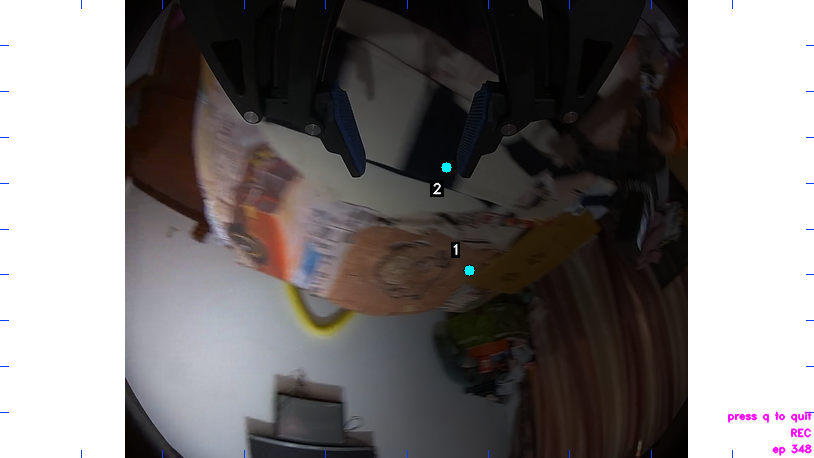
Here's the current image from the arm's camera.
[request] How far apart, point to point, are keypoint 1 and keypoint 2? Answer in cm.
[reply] 42.4 centimeters.
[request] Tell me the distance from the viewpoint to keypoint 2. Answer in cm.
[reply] 30.4 centimeters.
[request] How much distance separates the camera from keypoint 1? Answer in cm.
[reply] 64.5 centimeters.
